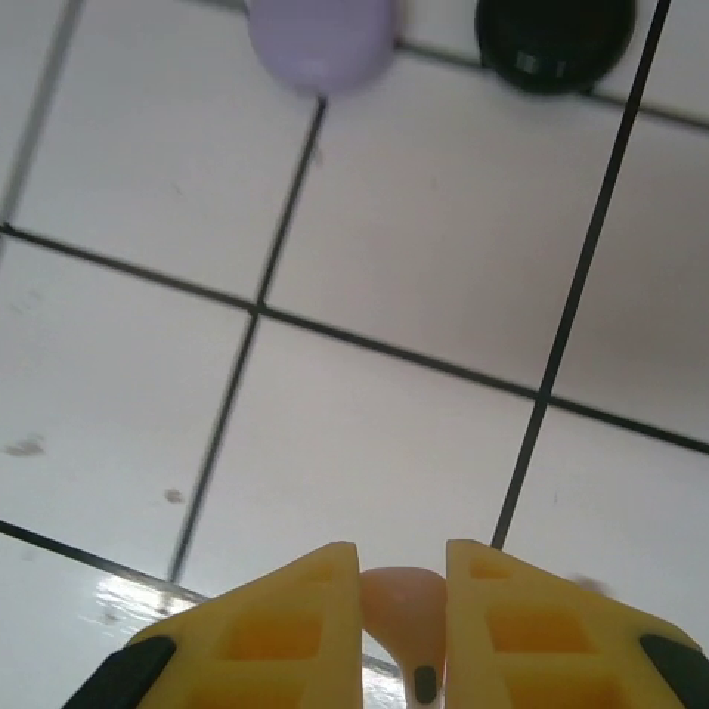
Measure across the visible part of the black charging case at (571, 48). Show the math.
True size ≈ 4.5 cm
Edge pixels: (479, 48), (627, 48)
Size in the image = 627 − 479 = 148 px
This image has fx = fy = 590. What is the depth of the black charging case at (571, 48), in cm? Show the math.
Distance from the camera = focal length × true size ÷ size in the image = 590 × 4.5 ÷ 148 = 17.9 cm
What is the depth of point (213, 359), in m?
0.20
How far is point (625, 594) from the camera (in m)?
0.18
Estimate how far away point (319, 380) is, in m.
0.20
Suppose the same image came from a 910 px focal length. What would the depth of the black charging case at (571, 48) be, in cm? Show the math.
Distance from the camera = focal length × true size ÷ size in the image = 910 × 4.5 ÷ 148 = 27.7 cm
